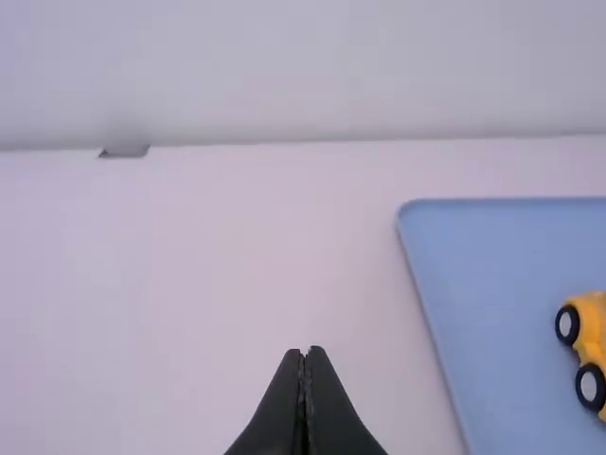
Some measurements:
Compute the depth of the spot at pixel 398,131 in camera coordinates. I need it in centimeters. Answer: 56.3 cm
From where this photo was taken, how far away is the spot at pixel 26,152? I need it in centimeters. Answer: 52.1 cm
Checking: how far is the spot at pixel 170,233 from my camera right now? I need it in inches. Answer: 15.0 in
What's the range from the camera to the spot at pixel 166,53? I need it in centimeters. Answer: 49.3 cm
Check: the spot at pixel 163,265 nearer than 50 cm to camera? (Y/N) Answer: Y
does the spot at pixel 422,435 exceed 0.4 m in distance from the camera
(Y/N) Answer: N
